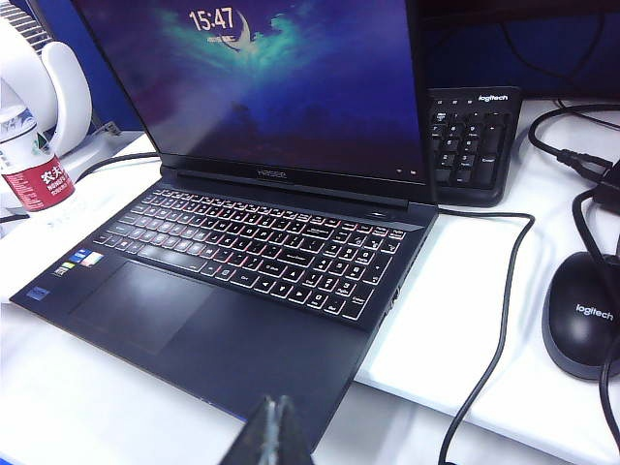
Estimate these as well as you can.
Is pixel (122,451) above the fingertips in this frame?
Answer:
no
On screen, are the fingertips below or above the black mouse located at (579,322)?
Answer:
below
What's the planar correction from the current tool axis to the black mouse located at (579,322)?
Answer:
right by 167 millimeters, then down by 107 millimeters
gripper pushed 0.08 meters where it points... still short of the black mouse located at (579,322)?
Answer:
yes
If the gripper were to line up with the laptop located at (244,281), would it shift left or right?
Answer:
left
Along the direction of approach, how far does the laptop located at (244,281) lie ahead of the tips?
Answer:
245 millimeters
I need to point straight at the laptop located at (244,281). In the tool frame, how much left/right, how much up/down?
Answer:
left by 59 millimeters, then down by 160 millimeters
